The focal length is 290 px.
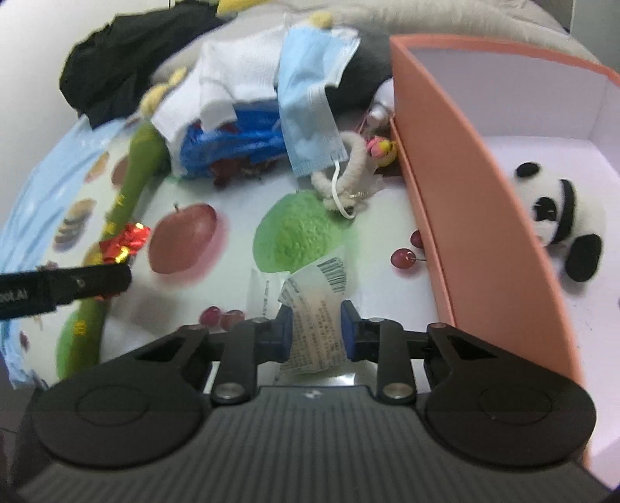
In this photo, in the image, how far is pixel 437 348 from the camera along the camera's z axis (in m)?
0.074

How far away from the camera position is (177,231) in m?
0.272

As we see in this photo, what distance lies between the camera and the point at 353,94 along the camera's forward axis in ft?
0.957

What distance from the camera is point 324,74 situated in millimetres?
245

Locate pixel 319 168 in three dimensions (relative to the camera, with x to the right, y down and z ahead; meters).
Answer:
(0.004, -0.063, 0.251)

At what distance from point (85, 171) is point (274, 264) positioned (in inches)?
18.98

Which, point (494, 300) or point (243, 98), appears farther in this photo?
point (243, 98)

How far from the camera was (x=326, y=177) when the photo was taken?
0.250 metres

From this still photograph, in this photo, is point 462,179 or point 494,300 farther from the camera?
point 462,179

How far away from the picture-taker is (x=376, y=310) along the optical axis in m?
0.190

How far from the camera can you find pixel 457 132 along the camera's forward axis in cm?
11.5

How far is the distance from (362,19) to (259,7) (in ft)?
1.659

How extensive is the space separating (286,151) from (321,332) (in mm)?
198

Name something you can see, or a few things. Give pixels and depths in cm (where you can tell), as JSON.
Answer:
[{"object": "red wrapper", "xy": [124, 241], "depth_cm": 16.6}, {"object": "orange box", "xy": [457, 201], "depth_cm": 13.0}, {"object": "clear printed plastic wrapper", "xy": [314, 321]}, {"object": "plush panda", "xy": [561, 224], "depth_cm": 15.2}]

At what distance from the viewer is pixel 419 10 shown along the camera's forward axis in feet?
1.313

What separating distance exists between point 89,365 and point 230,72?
12.77 inches

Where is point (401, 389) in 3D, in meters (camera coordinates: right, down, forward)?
(0.019, 0.034, 0.056)

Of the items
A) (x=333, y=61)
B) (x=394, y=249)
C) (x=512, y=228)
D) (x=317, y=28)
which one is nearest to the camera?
(x=512, y=228)
